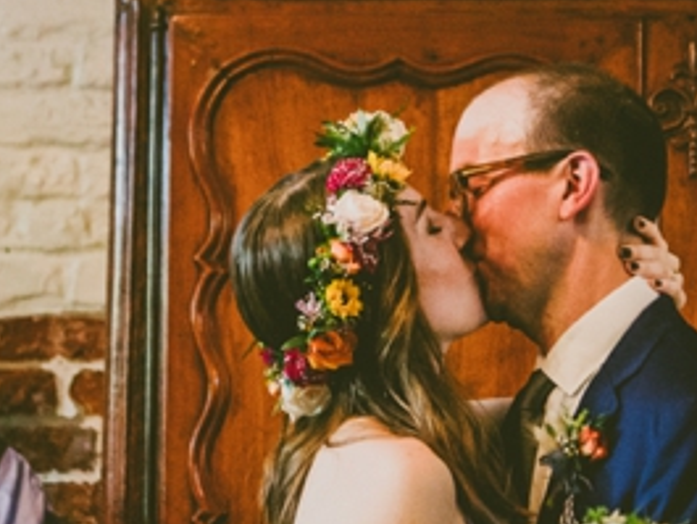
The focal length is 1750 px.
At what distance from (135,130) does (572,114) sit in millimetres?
1045

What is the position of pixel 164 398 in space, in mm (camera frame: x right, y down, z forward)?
(-321, 241, 3118)

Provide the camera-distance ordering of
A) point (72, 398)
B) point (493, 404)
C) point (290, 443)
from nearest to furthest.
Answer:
point (290, 443) < point (493, 404) < point (72, 398)

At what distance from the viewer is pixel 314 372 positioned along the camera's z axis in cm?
209

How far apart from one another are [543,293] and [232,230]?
2.89 feet

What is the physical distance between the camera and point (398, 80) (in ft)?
10.3

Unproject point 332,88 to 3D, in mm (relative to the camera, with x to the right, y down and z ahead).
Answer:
(-26, -310, 3162)

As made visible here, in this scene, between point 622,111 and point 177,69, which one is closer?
point 622,111

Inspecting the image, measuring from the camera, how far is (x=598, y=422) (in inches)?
84.9

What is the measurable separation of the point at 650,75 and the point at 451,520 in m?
1.35

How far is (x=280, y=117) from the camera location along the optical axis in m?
3.17

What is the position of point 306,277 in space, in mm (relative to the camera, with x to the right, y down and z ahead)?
(-49, 19, 2091)

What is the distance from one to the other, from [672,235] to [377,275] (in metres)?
1.08

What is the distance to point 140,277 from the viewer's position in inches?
124

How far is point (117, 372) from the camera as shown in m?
3.13

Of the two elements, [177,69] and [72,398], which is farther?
[72,398]

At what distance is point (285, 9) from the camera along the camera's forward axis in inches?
126

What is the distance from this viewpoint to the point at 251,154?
3.17 metres

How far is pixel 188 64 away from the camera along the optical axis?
10.5 feet

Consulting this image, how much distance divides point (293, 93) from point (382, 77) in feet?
0.54

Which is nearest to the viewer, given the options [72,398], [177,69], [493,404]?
[493,404]

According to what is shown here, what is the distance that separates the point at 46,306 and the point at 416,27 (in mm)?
1158

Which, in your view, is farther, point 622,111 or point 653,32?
point 653,32
